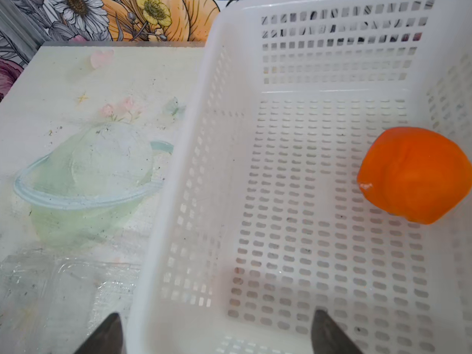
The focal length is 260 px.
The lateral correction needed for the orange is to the right.
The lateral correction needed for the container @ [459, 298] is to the right.
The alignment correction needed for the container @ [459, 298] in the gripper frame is 0.20 m right and 0.09 m down.
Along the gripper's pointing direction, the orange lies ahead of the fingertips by 0.12 m.
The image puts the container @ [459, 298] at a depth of 0.21 m.
